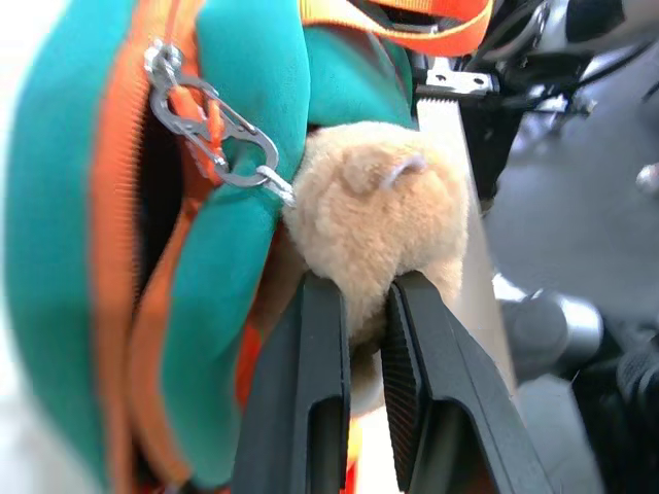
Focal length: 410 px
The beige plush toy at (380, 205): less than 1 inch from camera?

no

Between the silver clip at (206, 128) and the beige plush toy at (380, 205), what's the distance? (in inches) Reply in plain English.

Roughly 1.6 inches in a straight line.

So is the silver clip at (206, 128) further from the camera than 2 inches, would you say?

yes

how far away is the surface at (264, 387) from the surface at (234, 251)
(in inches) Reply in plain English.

1.2 inches

